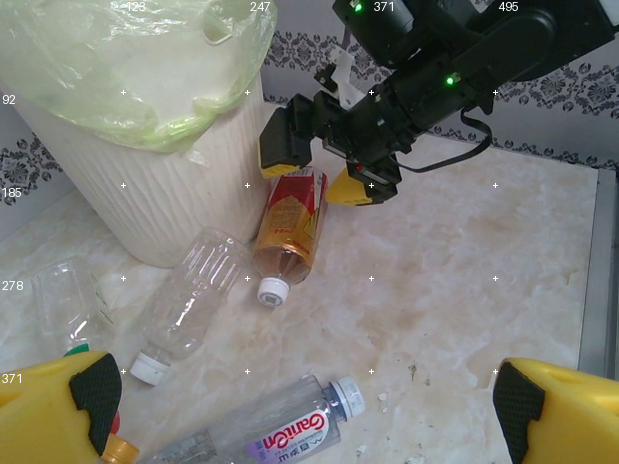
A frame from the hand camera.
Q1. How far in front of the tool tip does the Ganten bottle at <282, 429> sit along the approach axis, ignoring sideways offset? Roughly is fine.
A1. 120mm

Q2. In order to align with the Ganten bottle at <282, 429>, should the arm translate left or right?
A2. Left

